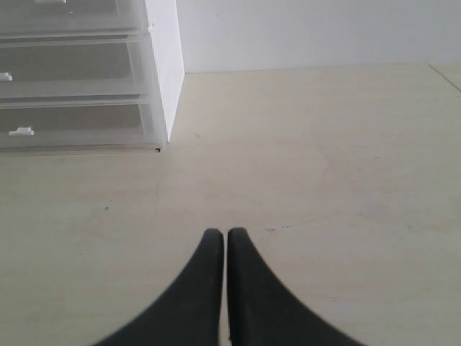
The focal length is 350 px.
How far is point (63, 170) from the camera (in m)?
0.444
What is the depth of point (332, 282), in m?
0.303
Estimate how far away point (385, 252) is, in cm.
32.6
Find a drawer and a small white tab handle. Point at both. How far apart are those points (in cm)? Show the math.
Drawer: pixel (75, 68), depth ≈ 41.4 cm
Small white tab handle: pixel (23, 131), depth ≈ 45.0 cm
Offset across the image ≈ 10.8 cm
Depth offset = 45.0 - 41.4 = 3.6 cm
Total distance = sqrt(offset across the image^2 + depth offset^2) = sqrt(10.8^2 + 3.6^2) = 11.4 cm
